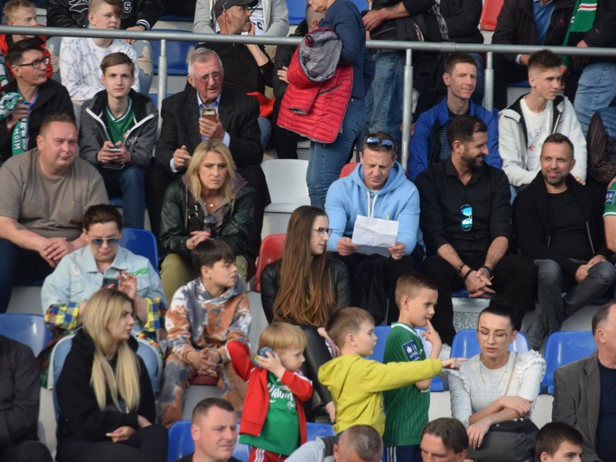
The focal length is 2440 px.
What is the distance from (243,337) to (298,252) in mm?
859

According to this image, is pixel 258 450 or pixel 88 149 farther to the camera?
pixel 88 149

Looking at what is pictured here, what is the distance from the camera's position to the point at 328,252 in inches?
568

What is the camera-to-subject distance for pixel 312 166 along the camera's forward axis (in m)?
15.5

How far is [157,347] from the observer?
12.4 m

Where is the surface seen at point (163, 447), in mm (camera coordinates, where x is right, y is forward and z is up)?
(-655, 11067, -983)

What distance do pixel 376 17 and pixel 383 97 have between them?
0.68m

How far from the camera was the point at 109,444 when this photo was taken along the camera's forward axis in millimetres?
11160

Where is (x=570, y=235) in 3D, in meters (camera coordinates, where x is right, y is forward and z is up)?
(1.64, 15.20, -0.03)

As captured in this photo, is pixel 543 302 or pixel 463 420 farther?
pixel 543 302

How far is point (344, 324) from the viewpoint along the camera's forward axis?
1125 centimetres

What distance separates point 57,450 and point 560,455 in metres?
2.34

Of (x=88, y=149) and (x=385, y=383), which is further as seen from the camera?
(x=88, y=149)

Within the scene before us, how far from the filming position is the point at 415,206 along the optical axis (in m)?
14.7

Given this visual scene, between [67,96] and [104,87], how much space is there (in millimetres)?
1334

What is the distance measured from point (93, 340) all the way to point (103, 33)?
16.7 feet

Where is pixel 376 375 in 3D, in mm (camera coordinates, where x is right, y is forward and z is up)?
(302, 10830, -641)

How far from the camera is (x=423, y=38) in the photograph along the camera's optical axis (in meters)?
17.0

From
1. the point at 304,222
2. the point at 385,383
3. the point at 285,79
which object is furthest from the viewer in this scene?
the point at 285,79

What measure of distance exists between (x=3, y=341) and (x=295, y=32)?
714cm

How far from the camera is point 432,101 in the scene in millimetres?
17192

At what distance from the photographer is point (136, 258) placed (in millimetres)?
13168

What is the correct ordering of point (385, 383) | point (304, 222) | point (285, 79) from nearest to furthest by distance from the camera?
point (385, 383)
point (304, 222)
point (285, 79)
